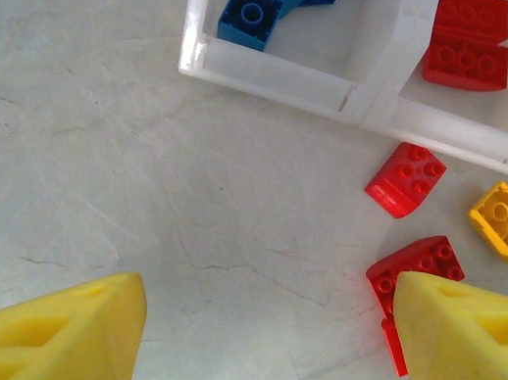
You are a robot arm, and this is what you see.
**Question:** If the jaws kept going straight ahead, would they pass within 2 cm of the blue brick at (247, 22)?
**Answer:** no

**Question:** Would you need to slide right to line up with the yellow lego at (500, 215)?
**Answer:** yes

**Question:** Does the TCP fall short of the yellow lego at (500, 215) after 30 cm along its heading?
**Answer:** no

**Question:** How far past the fingertips, in the pointing direction, is the red lego at (406, 178) in cm? Digits only.
**Answer:** 15.4

**Question:** to reach the red lego at (406, 178) do the jaws go right?
**Answer:** yes

**Question:** what is distance of the blue brick at (247, 22) to the camera
Measure in cm. Digits only.
**Answer:** 23.1

